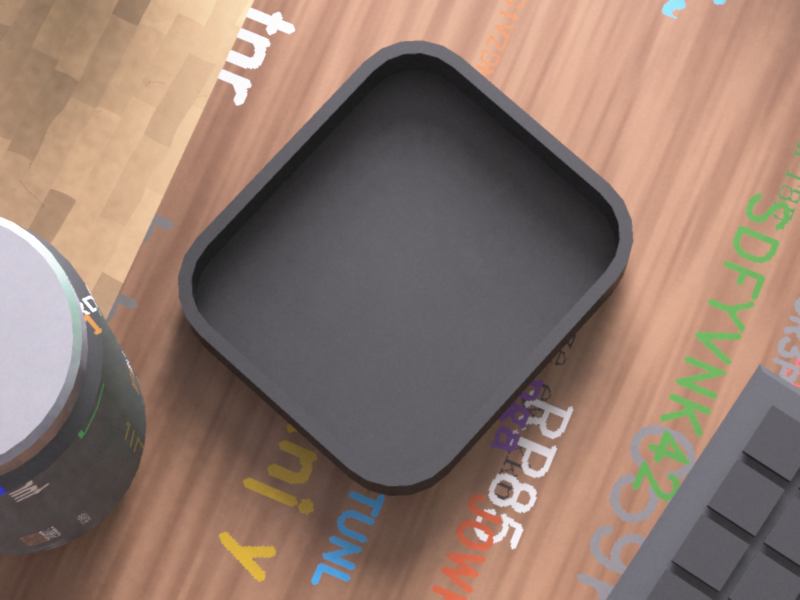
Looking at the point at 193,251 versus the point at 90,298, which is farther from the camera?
the point at 193,251

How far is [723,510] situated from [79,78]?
234mm

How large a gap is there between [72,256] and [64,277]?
13.3 cm

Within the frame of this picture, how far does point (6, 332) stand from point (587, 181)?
19.8 cm

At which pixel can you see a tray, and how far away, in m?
[405, 267], 0.752 m

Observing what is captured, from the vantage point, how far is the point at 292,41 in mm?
771

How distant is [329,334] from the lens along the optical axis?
74.8 cm

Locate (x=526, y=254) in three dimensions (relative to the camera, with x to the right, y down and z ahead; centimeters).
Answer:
(3.8, -1.4, 75.3)

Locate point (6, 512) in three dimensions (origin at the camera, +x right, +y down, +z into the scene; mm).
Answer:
(-102, 55, 657)

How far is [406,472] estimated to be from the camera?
72.2cm

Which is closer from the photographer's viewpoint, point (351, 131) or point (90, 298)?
point (90, 298)

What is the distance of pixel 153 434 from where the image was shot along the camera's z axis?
2.443ft

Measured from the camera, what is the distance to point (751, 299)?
2.467ft

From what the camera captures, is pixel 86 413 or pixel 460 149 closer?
pixel 86 413

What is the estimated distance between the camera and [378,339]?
0.747 meters

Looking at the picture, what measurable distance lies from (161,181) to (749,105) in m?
0.180

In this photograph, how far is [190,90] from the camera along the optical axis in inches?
30.26

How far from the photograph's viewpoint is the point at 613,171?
761mm
